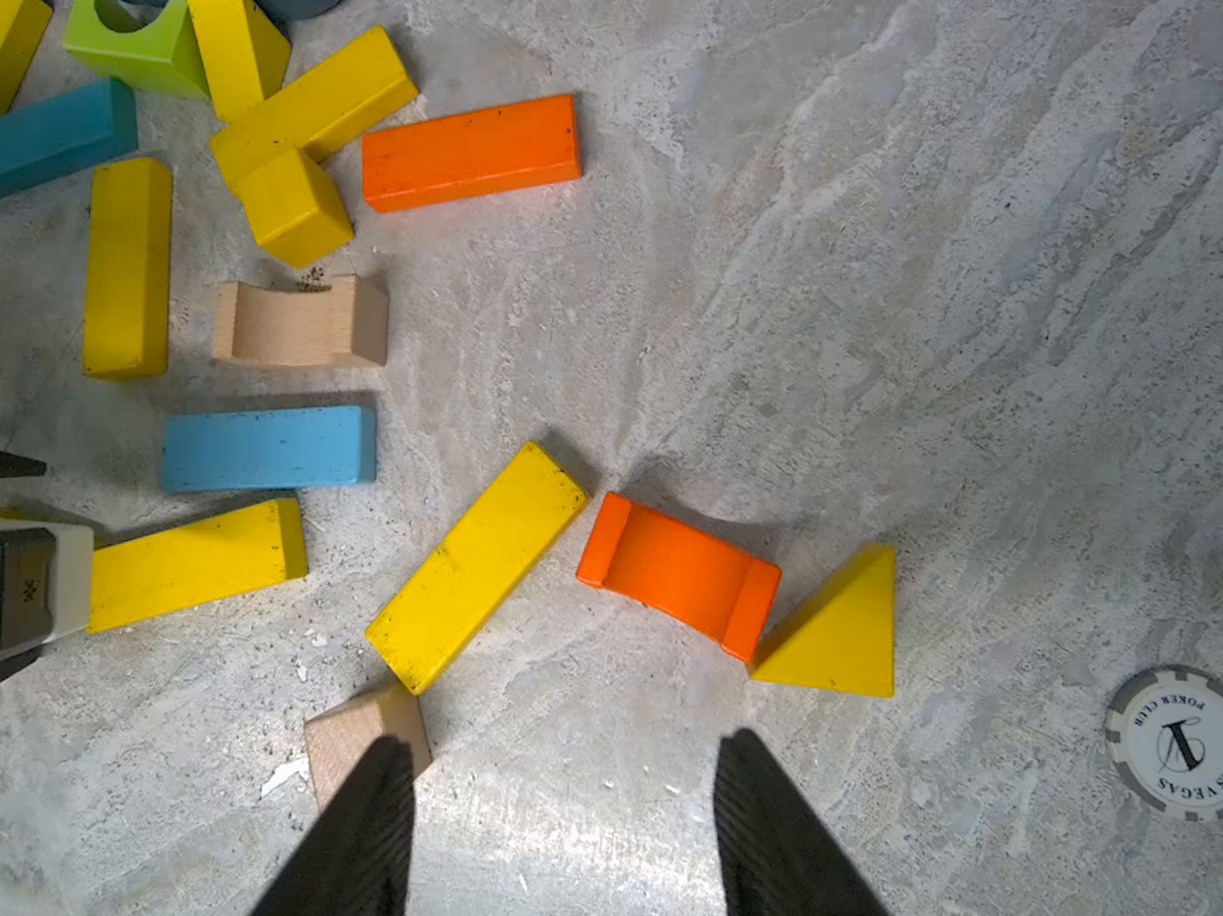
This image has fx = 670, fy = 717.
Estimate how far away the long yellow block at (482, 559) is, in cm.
23.4
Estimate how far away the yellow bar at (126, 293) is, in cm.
28.8
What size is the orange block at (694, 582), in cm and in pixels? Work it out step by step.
Real size ≈ 6.0 cm
Opposite edges: (591, 534), (767, 617)
Size in pixels = sqrt((767 - 591)^2 + (617 - 534)^2) = 195 px
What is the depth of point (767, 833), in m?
0.073
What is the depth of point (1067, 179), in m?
0.244
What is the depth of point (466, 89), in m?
0.291
